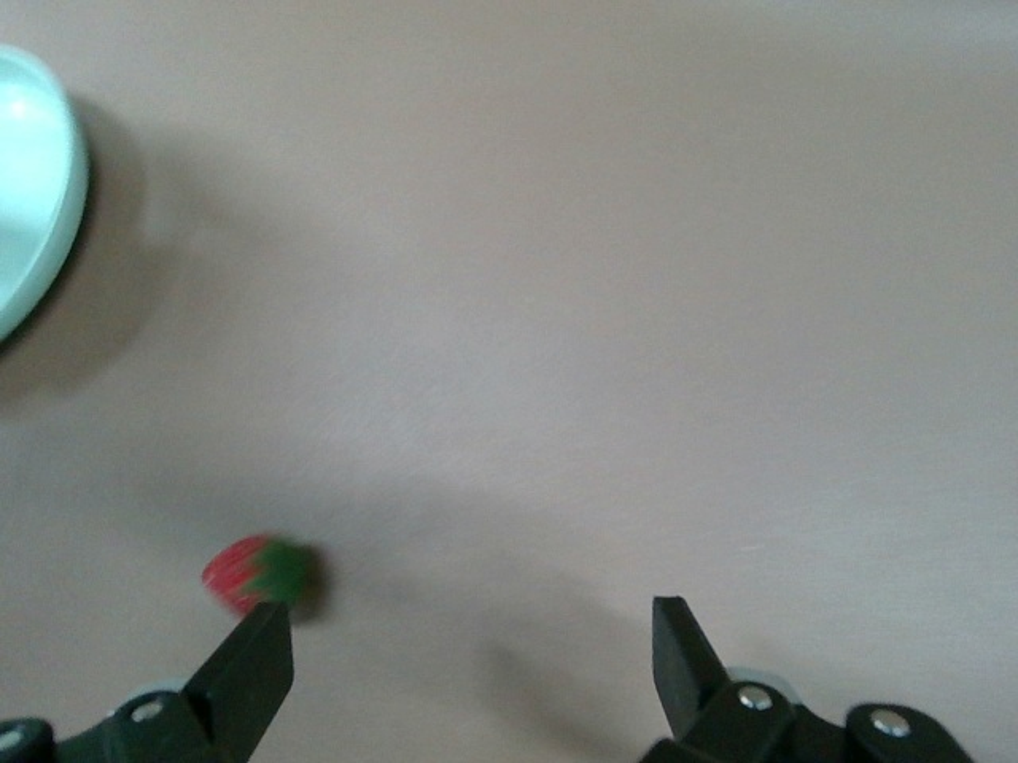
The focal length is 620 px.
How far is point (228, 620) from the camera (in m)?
0.24
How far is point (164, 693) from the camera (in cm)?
10.9
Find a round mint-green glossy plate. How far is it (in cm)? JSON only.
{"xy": [43, 158], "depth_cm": 31.9}
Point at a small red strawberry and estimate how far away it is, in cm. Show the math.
Location: (263, 568)
Edges: (204, 583), (314, 563)
Size in the image = √((314 − 204)² + (583 − 563)²) = 112 px
Physical size ≈ 4.0 cm
Distance from the camera = focal length × physical size ÷ size in the image = 620 × 4.0 ÷ 112 = 22.1 cm
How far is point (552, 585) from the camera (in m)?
0.22
